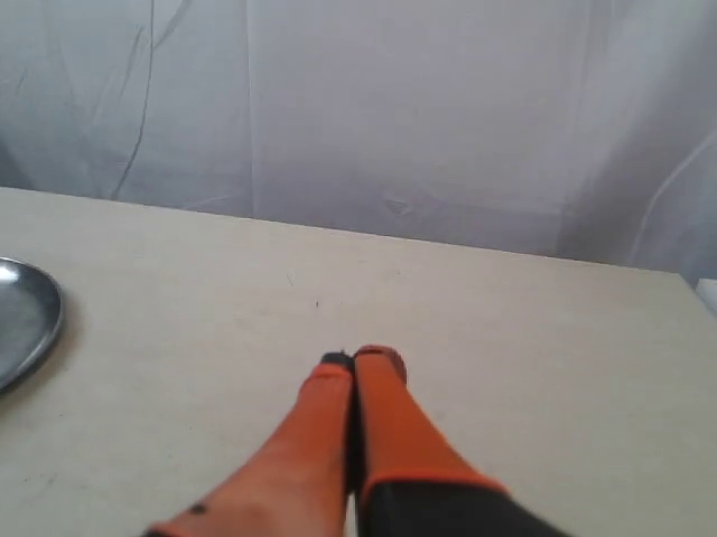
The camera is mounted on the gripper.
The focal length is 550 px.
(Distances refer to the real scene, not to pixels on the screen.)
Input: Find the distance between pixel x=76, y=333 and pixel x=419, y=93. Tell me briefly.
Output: I'd say 48.3 cm.
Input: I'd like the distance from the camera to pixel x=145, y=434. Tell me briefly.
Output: Estimated at 41.2 cm.
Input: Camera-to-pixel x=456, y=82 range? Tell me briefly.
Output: Looks like 70.0 cm.
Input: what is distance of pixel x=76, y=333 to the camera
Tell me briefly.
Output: The camera is 50.8 cm from pixel x=76, y=333.
